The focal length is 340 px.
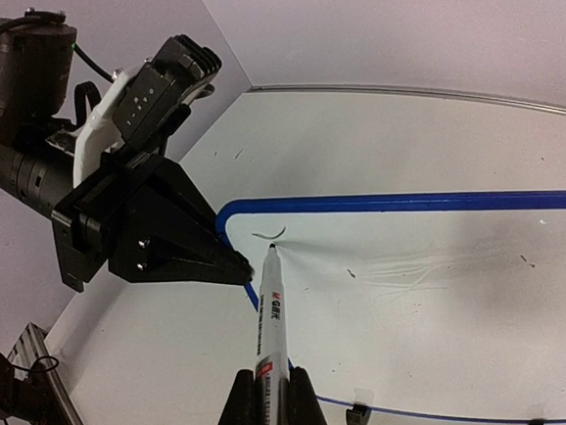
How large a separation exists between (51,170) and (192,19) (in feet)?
2.14

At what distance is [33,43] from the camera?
12.9 centimetres

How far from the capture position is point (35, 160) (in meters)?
0.16

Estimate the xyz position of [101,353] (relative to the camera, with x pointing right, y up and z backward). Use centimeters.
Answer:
(-28.1, -22.0, -44.2)

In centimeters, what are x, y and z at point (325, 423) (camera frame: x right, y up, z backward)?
(1.1, -5.1, -7.0)

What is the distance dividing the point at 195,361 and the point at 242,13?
65.5 centimetres

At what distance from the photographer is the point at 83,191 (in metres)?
0.15

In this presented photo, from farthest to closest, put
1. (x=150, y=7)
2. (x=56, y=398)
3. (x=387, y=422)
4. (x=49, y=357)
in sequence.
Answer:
(x=150, y=7) → (x=49, y=357) → (x=56, y=398) → (x=387, y=422)

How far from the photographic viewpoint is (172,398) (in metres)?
0.35

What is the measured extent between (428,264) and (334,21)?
0.54 metres

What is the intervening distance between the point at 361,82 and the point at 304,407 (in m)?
0.64

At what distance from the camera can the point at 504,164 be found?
1.186 feet

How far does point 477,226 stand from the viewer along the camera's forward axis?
0.393 feet

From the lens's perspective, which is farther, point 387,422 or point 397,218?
point 387,422

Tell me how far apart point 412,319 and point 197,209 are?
135 mm

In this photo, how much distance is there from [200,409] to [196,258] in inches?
9.61

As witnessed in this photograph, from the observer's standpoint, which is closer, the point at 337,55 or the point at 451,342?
the point at 451,342

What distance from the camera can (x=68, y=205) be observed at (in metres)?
0.14

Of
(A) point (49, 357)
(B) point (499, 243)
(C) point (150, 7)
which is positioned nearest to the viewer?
(B) point (499, 243)

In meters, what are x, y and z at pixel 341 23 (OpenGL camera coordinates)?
(0.105, 0.336, -0.529)

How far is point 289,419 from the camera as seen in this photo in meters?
0.07

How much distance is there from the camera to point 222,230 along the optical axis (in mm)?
182

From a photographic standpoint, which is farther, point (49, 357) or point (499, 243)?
point (49, 357)
